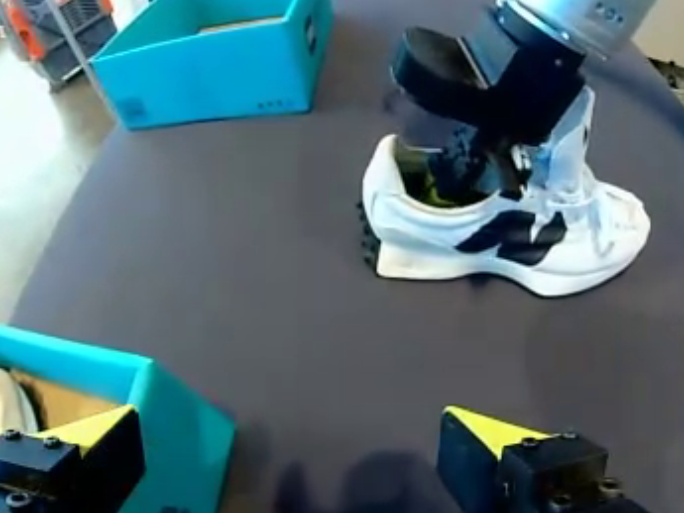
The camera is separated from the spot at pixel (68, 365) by 10 inches.
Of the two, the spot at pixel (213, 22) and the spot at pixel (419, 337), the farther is the spot at pixel (213, 22).
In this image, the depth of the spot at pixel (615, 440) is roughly 11 inches.
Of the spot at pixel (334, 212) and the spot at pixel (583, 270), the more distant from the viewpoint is the spot at pixel (334, 212).
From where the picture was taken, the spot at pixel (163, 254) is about 17 inches away.
